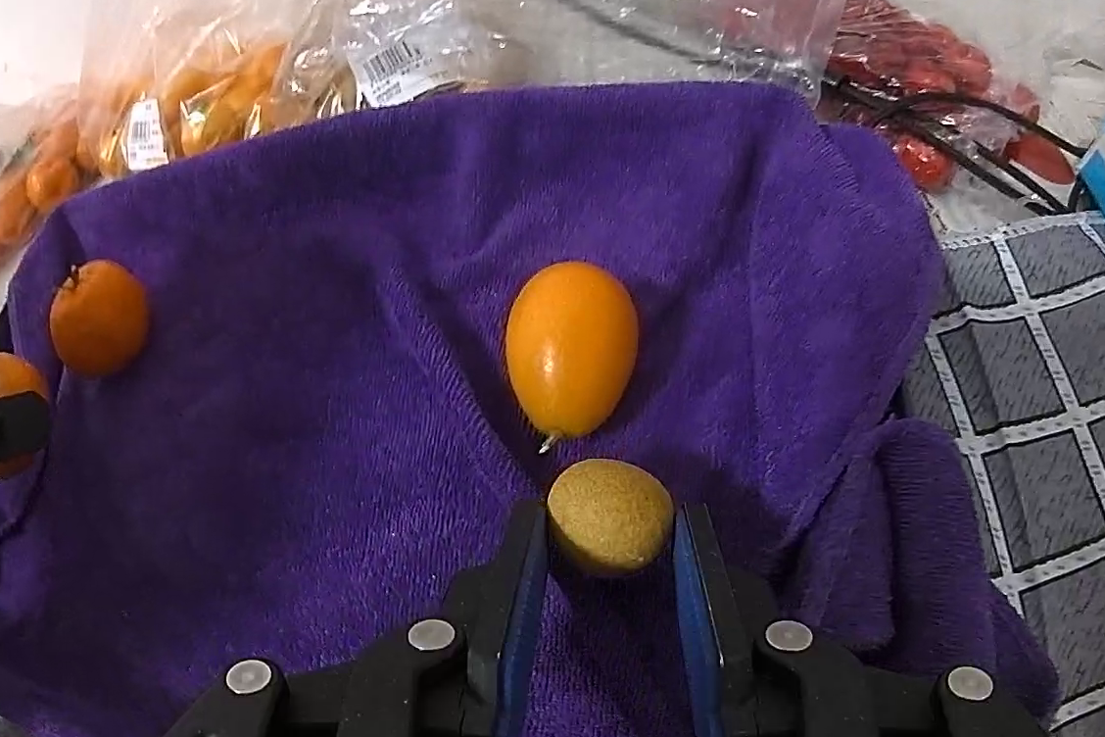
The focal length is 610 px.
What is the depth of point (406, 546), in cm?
13.2
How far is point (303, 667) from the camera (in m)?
0.12
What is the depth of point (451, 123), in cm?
17.7
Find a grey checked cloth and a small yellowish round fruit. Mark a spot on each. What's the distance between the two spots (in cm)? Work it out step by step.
Grey checked cloth: at (1069, 402), depth: about 13.8 cm
Small yellowish round fruit: at (611, 516), depth: about 11.2 cm
Difference in the image plane: about 13.3 cm
Depth difference = 13.8 - 11.2 = 2.6 cm
Total distance = sqrt(difference in the image plane^2 + depth difference^2) = sqrt(13.3^2 + 2.6^2) = 13.6 cm
